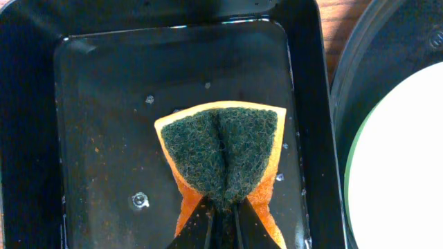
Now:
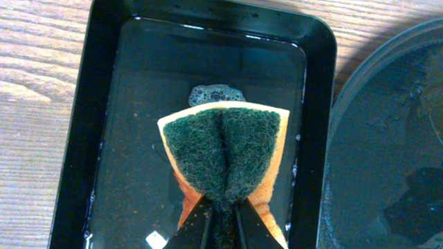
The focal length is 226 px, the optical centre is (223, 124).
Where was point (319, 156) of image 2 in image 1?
[327, 155]
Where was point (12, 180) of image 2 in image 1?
out of view
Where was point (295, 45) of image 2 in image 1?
[267, 20]
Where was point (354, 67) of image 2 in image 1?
[348, 29]
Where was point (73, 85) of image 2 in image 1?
hidden
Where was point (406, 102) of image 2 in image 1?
[426, 56]
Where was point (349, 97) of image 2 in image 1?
[351, 68]
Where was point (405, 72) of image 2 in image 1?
[417, 17]
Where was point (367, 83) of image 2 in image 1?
[369, 44]
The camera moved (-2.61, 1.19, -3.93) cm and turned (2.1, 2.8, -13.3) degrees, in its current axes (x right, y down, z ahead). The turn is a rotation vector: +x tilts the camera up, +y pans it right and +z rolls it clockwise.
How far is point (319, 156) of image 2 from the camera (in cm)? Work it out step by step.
Same point in image 1: (327, 155)
Lens distortion: small
Without the rotation = (327, 155) rotated by (-2.1, -2.8, 13.3) degrees = (304, 184)
Parallax in y = 184 − 156 = 28 px
Pixels from centre = 184 − 124 = 60 px
Depth = (focal length × move down − pixels from centre × move ahead) ÷ parallax = (226 × 1.19 − 60 × (-3.93)) ÷ 28 = (268.94 − (-235.8)) ÷ 28 = 504.74 ÷ 28 = 18.0 cm
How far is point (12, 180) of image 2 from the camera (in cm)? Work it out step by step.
Same point in image 1: out of view, so can't triangulate
Depth ≈ 18.2 cm
